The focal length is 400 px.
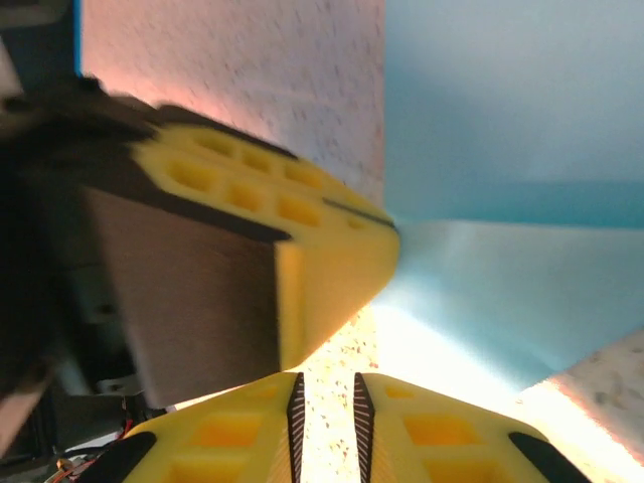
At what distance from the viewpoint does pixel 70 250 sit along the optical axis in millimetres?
76

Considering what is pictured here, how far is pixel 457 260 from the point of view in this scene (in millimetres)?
115

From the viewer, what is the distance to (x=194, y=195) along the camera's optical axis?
2.94 inches

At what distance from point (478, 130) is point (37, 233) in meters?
0.11

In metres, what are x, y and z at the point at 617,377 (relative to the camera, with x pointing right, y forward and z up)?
(0.067, 0.088, -0.030)

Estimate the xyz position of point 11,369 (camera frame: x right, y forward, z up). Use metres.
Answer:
(-0.061, 0.076, -0.024)

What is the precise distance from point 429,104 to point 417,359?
0.265 feet

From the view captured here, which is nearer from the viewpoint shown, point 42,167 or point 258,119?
point 42,167

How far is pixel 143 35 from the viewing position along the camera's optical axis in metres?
0.29

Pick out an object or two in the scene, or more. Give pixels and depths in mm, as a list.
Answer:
- paper [503, 151]: 103 mm

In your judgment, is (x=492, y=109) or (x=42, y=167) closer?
(x=42, y=167)

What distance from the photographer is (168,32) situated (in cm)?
25.5

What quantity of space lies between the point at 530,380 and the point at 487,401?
1.5 centimetres

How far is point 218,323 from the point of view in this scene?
0.08 meters

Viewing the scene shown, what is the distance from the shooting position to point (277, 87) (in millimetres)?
173

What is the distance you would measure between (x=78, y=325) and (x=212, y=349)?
0.110 ft

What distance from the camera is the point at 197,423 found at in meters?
0.07

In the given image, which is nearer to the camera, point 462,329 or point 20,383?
point 20,383
